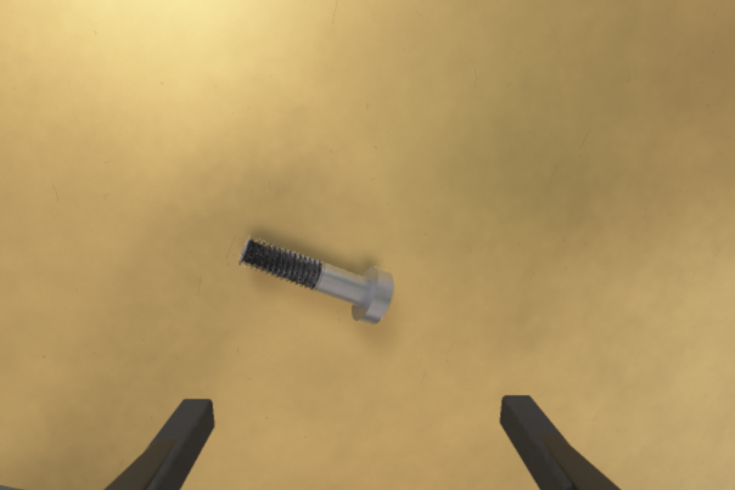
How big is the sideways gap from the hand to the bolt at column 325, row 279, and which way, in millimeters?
For the bolt at column 325, row 279: 18 mm to the left.
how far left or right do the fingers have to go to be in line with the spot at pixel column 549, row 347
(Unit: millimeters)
Maybe 167 mm to the right.
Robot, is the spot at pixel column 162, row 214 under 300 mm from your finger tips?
Yes.
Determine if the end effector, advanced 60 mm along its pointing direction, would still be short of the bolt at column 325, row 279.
Yes.
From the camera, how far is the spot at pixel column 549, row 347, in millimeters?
It's roughly 315 mm from the lens.
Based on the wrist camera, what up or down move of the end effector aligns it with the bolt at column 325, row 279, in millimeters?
You need 12 mm up.
